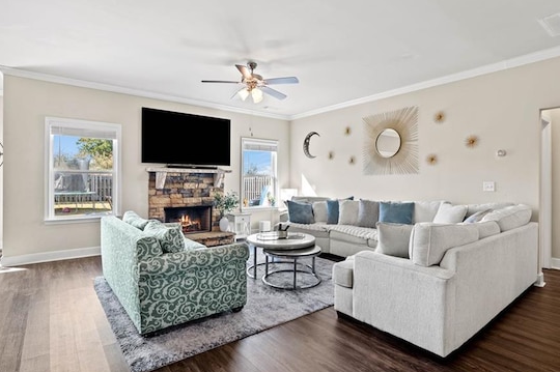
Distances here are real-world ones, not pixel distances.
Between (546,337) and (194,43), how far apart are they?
4381 millimetres

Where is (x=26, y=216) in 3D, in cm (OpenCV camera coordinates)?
(-372, 43, 484)

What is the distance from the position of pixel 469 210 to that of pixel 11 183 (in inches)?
250

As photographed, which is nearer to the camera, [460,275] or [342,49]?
[460,275]

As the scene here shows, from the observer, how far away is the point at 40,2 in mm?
2788

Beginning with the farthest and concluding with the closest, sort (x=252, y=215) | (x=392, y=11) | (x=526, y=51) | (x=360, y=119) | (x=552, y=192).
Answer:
(x=252, y=215)
(x=360, y=119)
(x=552, y=192)
(x=526, y=51)
(x=392, y=11)

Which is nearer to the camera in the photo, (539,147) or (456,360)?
(456,360)

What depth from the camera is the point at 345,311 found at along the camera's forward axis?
9.42 ft

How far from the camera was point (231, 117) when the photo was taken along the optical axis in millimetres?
6692

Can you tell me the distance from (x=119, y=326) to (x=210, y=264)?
0.92 metres

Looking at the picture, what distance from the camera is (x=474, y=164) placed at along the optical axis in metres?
4.30

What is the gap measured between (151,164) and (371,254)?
4.51 meters

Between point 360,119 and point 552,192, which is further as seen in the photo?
point 360,119

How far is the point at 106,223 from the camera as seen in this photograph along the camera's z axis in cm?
369

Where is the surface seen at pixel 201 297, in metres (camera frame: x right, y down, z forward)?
(-0.68, 0.97, 2.82)

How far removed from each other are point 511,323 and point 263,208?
5.10 meters

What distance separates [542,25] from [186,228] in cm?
595

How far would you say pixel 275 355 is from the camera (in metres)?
2.35

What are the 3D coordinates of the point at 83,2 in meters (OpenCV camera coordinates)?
(-1.70, -1.60, 2.76)

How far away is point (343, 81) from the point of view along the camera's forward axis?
15.9ft

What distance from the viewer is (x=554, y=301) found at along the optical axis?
3281 mm

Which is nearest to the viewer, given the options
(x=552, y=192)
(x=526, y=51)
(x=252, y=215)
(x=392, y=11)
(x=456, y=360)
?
(x=456, y=360)

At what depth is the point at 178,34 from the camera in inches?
132
